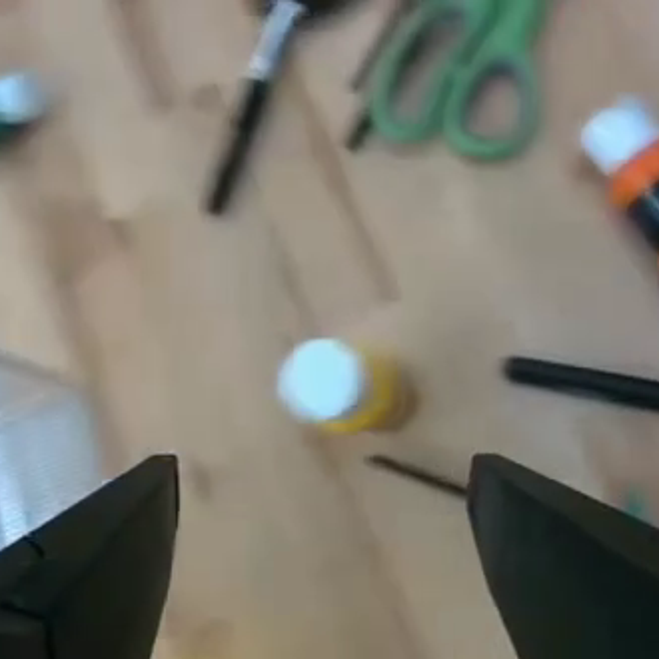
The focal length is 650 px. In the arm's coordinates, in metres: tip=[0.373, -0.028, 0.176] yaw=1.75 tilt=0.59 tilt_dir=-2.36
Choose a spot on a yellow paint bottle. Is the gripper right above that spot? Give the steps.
Yellow paint bottle: at (322, 386)
Going straight down, the gripper lands at: (444, 458)
Error right in the image ≈ -0.027 m
Error up in the image ≈ 0.025 m
Image right, in the arm's axes = (cos(yaw), sin(yaw)) = (cos(1.75), sin(1.75)) = (-0.178, 0.984)
Image up, in the arm's axes = (-sin(yaw), cos(yaw)) = (-0.984, -0.178)
Move = error right × image right + error up × image up = -0.027 × (-0.178, 0.984) + 0.025 × (-0.984, -0.178) = (-0.020, -0.031) m
Target = tip + move = (0.373, -0.028) + (-0.020, -0.031) = (0.353, -0.059) m
Distance to move = √((-0.020)² + (-0.031)²) = 0.037 m
Lined up (within 0.02 m)? 0.037 ≥ 0.02, so no
